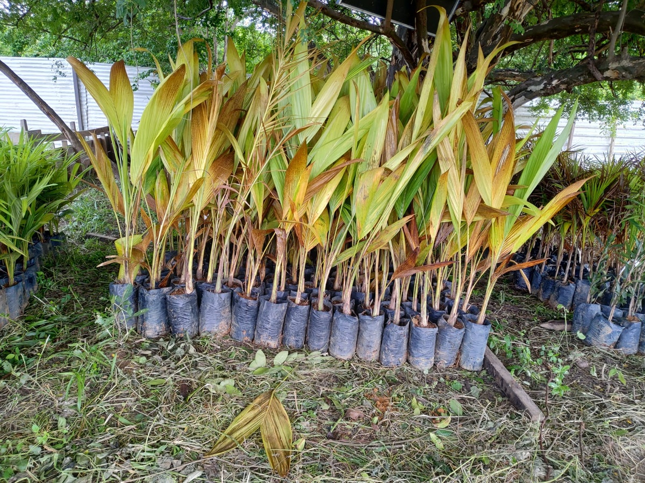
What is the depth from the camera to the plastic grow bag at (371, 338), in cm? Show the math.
Edge pixels: (369, 310), (363, 361)
Actual span across the view ≈ 18.7 cm
Apparent span = sqrt((369 - 363)^2 + (361 - 310)^2) = 51 px
Focal length ≈ 420 px
Distance = focal length * actual span / apparent span = 420 * 18.7 / 51 = 154.0 cm
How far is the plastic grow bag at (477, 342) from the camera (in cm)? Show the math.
Edge pixels: (476, 315), (472, 370)
Actual span across the view ≈ 20.5 cm
Apparent span = sqrt((476 - 472)^2 + (370 - 315)^2) = 55 px
Distance = focal length * actual span / apparent span = 420 * 20.5 / 55 = 156.5 cm
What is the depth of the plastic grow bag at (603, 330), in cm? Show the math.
Edge pixels: (604, 314), (587, 345)
Actual span across the view ≈ 15.0 cm
Apparent span = sqrt((604 - 587)^2 + (345 - 314)^2) = 35 px
Distance = focal length * actual span / apparent span = 420 * 15.0 / 35 = 180.0 cm
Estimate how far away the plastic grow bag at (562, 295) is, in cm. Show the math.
Edge pixels: (561, 281), (554, 308)
Actual span across the view ≈ 14.6 cm
Apparent span = sqrt((561 - 554)^2 + (308 - 281)^2) = 28 px
Distance = focal length * actual span / apparent span = 420 * 14.6 / 28 = 219.0 cm
